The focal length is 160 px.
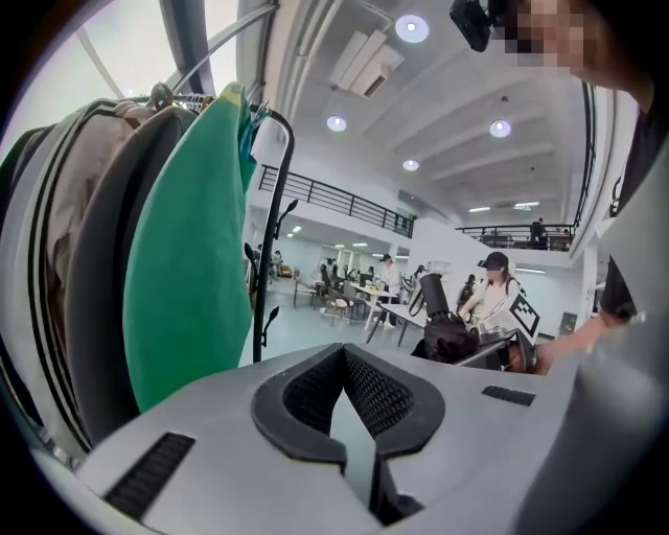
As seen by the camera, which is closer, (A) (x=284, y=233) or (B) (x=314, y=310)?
(B) (x=314, y=310)

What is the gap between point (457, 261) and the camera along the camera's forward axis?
4411 mm

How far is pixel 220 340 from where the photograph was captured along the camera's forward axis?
4.98 inches

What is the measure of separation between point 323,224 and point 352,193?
145.3 cm

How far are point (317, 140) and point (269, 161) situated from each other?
5.389ft

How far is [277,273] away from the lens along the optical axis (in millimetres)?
4800

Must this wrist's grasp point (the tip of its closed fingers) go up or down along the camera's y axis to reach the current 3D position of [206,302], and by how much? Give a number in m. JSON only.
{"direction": "up", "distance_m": 0.020}

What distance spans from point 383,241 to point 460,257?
2727mm

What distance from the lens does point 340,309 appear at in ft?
11.133

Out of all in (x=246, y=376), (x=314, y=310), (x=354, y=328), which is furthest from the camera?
(x=314, y=310)

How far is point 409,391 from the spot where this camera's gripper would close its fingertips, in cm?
6.1

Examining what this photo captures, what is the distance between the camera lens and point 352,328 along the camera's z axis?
285.0 cm

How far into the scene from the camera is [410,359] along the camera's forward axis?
7.8cm

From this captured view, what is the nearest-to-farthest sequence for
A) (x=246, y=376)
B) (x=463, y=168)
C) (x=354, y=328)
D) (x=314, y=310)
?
(x=246, y=376) < (x=354, y=328) < (x=314, y=310) < (x=463, y=168)

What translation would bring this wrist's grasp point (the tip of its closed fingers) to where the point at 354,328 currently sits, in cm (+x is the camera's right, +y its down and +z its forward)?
(30.8, 112.6, 275.6)

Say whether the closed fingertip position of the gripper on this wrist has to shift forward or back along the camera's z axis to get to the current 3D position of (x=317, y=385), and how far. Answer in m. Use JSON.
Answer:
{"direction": "back", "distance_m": 0.034}

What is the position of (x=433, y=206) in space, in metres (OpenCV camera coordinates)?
(3.927, -2.495, 5.727)

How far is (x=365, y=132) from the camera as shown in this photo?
157.27 inches

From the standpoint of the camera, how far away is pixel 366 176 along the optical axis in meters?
5.047

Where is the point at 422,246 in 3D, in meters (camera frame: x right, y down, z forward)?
(3.292, -0.800, 5.695)

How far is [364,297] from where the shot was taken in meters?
3.491

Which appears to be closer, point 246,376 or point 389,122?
point 246,376

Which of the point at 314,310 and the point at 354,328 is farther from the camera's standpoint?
the point at 314,310

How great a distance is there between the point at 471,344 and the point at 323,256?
531.9 cm

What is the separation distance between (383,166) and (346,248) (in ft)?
10.555

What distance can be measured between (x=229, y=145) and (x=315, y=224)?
16.284ft

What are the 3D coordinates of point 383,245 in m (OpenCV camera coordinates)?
(1.698, -0.817, 5.815)
